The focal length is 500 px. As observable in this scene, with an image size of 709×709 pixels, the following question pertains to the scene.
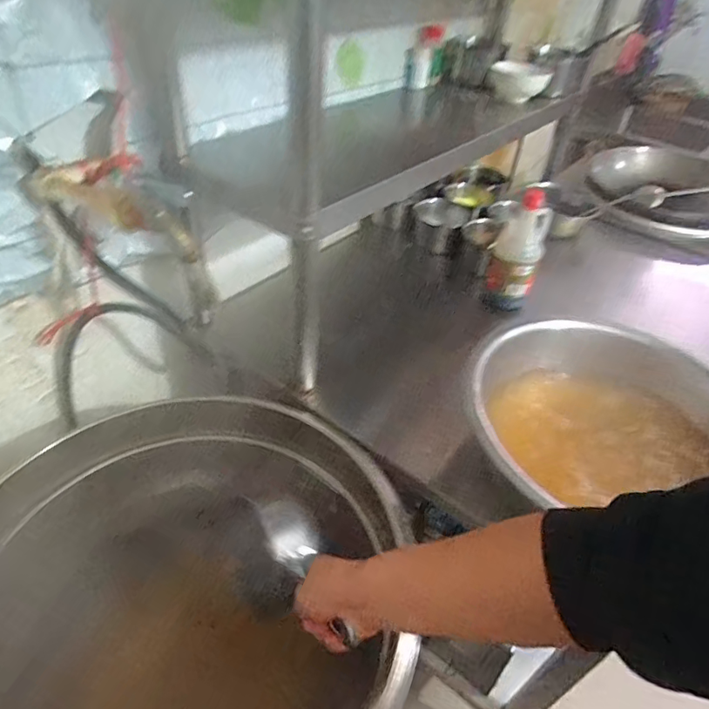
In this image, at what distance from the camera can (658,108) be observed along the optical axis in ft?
6.730

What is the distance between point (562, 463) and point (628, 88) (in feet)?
5.972

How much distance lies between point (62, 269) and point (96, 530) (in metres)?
0.412

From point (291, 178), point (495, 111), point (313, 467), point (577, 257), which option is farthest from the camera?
point (577, 257)

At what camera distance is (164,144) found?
0.656 metres

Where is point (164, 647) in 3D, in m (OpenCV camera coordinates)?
(-0.292, 0.449, 0.767)

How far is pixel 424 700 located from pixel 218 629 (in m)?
0.571

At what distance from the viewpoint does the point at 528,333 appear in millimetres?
732

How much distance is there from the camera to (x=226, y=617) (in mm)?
815

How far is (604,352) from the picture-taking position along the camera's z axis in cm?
73.4

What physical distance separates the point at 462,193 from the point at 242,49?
62.1 centimetres

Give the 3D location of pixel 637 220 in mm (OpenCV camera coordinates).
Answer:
(678, -321, 1201)

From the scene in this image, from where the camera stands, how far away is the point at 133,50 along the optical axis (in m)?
0.578

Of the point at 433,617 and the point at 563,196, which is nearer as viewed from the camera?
the point at 433,617

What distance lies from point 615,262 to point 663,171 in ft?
1.736

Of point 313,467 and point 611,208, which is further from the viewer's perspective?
point 611,208

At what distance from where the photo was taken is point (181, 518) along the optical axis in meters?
0.847

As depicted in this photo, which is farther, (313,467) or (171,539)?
(171,539)

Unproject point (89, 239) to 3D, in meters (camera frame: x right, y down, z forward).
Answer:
(-0.366, -0.158, 0.691)

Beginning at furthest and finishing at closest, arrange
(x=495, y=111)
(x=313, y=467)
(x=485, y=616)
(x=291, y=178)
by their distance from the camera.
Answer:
(x=495, y=111), (x=313, y=467), (x=291, y=178), (x=485, y=616)

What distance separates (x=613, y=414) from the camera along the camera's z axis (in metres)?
0.704

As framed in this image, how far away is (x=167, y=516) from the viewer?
0.840 meters

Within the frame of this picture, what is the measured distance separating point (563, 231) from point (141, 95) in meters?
0.903
